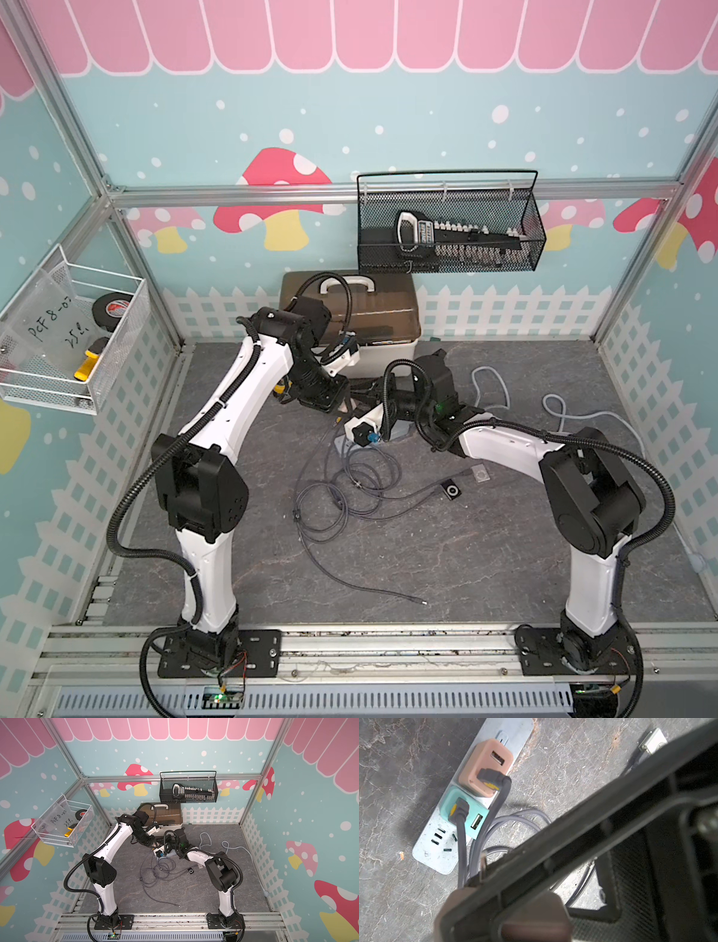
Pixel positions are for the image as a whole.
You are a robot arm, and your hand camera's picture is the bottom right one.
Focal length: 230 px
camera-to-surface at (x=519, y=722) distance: 24.4 centimeters
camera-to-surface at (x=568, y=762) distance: 30.4 centimeters
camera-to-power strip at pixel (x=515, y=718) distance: 24.1 centimeters
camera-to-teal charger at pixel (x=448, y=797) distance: 19.0 centimeters
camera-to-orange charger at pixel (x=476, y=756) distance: 19.0 centimeters
